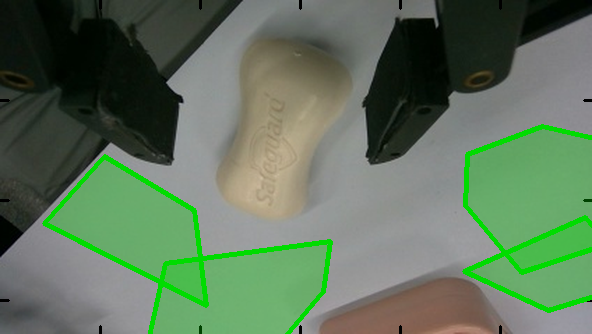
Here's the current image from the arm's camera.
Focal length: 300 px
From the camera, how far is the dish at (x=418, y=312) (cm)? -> 18.3 centimetres
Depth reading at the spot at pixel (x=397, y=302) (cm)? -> 19.9 centimetres
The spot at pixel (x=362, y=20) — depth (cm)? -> 13.6 centimetres
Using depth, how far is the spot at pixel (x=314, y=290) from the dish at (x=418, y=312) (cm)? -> 7.1 centimetres
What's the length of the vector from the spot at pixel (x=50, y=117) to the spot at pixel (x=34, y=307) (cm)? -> 23.7 centimetres
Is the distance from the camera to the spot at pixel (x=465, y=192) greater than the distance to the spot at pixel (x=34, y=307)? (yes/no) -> No
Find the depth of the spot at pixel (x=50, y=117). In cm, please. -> 19.3 centimetres
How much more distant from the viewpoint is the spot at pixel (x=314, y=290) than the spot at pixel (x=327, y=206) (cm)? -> 3.6 centimetres
